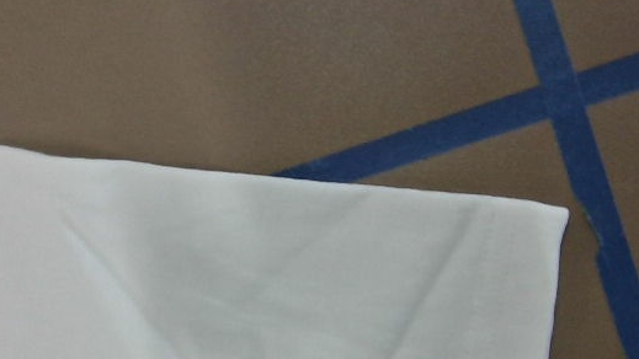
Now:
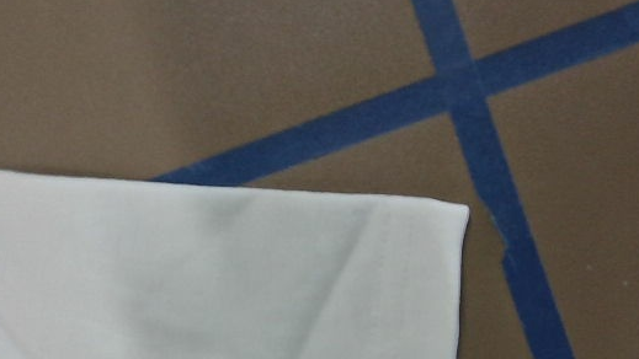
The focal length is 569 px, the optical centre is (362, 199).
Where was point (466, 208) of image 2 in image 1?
[565, 211]
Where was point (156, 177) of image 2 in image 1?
[279, 172]
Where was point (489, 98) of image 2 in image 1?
[588, 108]
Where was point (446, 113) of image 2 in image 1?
[548, 121]
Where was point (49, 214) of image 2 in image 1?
[181, 203]
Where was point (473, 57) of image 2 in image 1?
[575, 70]
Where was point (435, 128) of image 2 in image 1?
[537, 134]
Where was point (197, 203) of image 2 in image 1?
[315, 196]
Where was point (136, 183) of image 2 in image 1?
[260, 177]
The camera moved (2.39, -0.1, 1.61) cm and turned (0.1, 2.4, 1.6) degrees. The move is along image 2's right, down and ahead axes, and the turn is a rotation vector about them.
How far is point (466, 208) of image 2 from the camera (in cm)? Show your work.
Same point in image 1: (565, 211)
Lens distortion: small
With the camera's turn undone = (565, 211) rotated by (-0.1, -2.4, -1.6) degrees = (539, 207)
Shift in x = 539 - 466 = 73 px
Pixels from centre = 539 - 362 = 177 px
Depth = (focal length * move right - pixels from centre * move ahead) / shift = (569 * 2.39 - 177 * 1.61) / 73 = (1359.91 - 284.97) / 73 = 1074.94 / 73 = 14.7 cm
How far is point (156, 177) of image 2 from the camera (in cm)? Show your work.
Same point in image 1: (279, 172)
Lens distortion: small
With the camera's turn undone = (279, 172) rotated by (-0.1, -2.4, -1.6) degrees = (254, 175)
Shift in x = 254 - 156 = 98 px
Pixels from centre = 254 - 362 = -108 px
Depth = (focal length * move right - pixels from centre * move ahead) / shift = (569 * 2.39 - (-108) * 1.61) / 98 = (1359.91 - (-173.88)) / 98 = 1533.79 / 98 = 15.7 cm
